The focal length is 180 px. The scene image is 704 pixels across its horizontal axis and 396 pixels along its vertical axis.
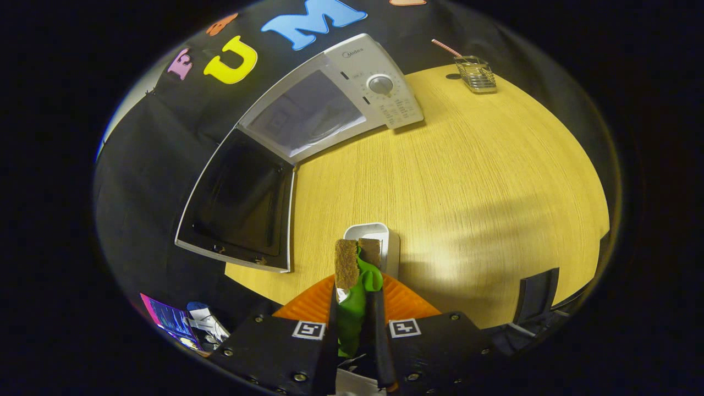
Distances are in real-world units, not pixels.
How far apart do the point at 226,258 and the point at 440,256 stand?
33.2 cm

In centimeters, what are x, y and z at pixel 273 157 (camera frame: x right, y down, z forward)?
(-22.7, -14.8, 43.6)

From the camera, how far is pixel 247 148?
359 mm

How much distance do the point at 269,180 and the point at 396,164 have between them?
299 millimetres

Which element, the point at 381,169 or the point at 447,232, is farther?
the point at 381,169

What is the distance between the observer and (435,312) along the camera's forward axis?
75 mm

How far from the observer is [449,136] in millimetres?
280

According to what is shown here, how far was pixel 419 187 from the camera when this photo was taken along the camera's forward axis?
282 mm

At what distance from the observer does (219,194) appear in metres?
0.262

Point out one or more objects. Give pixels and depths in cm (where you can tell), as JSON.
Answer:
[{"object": "lit screen", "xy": [165, 320]}, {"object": "pink stick", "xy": [446, 48]}, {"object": "wire basket", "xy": [477, 74]}, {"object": "orange ridged plate", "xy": [410, 303], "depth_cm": 8.9}, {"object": "wooden table", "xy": [467, 181], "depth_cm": 23.8}, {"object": "white tray", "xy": [385, 234]}]

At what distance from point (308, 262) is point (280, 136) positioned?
14.43 inches

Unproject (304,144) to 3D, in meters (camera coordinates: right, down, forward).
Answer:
(-0.143, -0.187, 0.449)

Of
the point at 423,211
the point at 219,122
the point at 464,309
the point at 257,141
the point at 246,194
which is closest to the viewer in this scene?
the point at 464,309

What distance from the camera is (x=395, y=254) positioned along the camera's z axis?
242mm

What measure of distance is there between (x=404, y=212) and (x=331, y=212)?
15.8cm

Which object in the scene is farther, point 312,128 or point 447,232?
point 312,128

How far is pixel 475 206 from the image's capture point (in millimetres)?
220

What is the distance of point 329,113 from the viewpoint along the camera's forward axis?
0.348 metres
